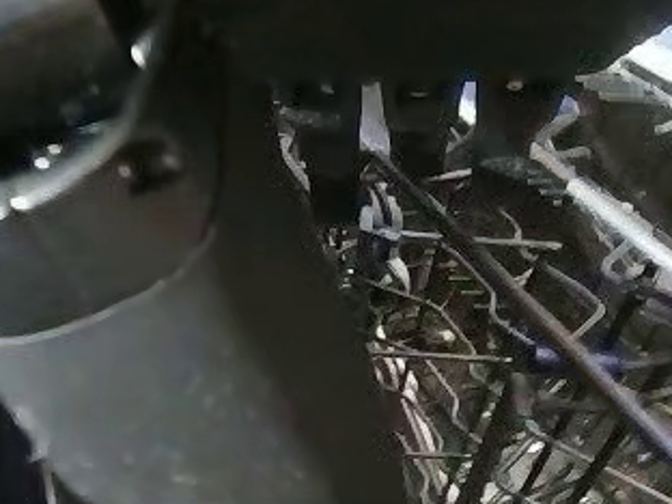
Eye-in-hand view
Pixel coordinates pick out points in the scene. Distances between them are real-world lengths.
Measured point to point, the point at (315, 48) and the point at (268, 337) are 1.2 inches apart.
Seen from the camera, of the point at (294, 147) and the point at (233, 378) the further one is the point at (294, 147).
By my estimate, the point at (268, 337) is 2.5 inches from the camera.
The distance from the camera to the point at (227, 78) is 2.4 inches.
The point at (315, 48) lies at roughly 2.7 inches from the camera.
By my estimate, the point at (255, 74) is 2.7 inches from the camera.
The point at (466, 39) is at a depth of 2.6 inches.
